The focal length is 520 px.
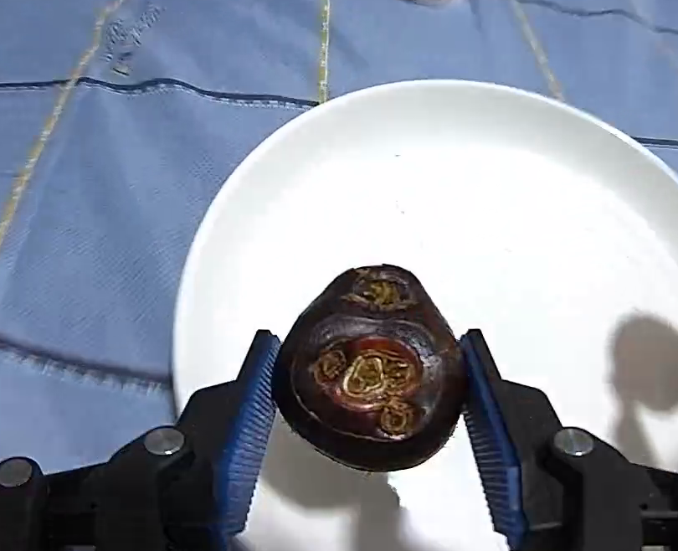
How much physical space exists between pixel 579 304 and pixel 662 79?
0.855 feet

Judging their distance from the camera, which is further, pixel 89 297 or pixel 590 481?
pixel 89 297

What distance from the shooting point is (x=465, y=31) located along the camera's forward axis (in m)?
0.332

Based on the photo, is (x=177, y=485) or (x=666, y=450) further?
(x=666, y=450)

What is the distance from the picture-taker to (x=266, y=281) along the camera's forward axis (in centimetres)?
19.3

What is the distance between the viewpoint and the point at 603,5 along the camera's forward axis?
384 millimetres

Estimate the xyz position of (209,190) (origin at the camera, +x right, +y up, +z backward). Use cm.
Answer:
(-6.1, 3.9, -23.3)

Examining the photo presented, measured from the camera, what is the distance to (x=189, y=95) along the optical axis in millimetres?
264

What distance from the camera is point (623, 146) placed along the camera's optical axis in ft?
0.761

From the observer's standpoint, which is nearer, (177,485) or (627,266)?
(177,485)

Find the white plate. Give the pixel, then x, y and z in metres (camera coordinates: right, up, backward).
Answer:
[458,134], at (0.058, 0.068, -0.239)

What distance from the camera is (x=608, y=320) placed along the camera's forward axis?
8.26 inches

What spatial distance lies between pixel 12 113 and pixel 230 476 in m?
0.274

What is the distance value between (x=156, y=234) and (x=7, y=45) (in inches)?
8.41

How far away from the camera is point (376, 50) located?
1.008 ft

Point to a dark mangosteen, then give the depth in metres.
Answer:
(372, 368), 0.105 metres

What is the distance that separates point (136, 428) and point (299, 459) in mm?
63

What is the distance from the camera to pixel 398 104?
0.230 metres

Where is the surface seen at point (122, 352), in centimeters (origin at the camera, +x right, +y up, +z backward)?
(-8.6, -3.2, -19.1)
